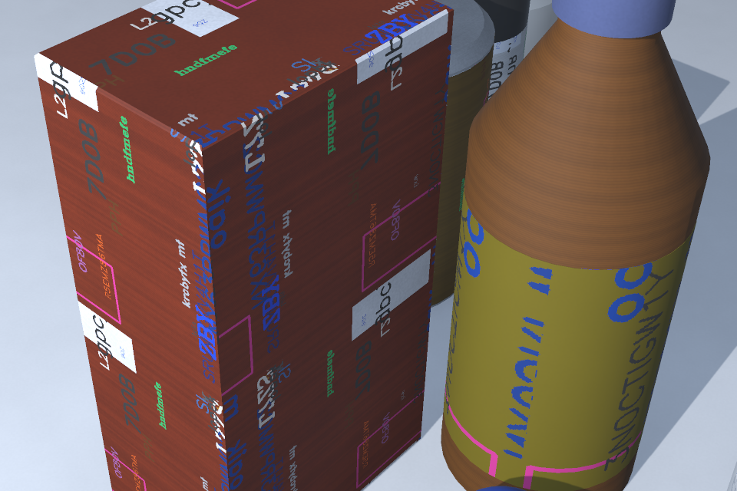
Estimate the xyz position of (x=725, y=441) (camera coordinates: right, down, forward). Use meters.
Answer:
(0.122, 0.067, 0.399)

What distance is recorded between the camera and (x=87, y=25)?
0.61 m

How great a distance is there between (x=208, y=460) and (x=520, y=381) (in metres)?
0.09

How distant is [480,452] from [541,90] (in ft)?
0.41

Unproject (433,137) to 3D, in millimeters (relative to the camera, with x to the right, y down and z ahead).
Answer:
(17, -29, 314)

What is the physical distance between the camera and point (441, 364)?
16.72 inches

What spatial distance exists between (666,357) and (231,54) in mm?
229

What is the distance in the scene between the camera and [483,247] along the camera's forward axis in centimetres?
32.0

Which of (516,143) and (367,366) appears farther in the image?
(367,366)

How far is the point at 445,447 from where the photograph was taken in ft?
1.27

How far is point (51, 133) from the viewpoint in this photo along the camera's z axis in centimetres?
28.4

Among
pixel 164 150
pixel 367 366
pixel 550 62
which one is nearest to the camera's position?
pixel 164 150

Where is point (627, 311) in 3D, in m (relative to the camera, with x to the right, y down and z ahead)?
(0.070, 0.018, 0.316)

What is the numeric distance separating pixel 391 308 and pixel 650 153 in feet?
0.29

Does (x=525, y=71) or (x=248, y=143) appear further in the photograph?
(x=525, y=71)

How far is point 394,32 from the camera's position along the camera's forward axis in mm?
282

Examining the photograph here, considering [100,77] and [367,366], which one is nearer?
[100,77]

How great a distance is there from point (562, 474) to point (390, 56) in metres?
0.15

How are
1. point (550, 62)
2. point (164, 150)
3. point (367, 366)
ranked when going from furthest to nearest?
point (367, 366) > point (550, 62) > point (164, 150)

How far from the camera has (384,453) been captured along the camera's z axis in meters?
0.38

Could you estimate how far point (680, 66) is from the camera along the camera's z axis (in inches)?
23.40

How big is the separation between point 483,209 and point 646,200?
0.04 m

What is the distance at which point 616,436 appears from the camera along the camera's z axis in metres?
0.35
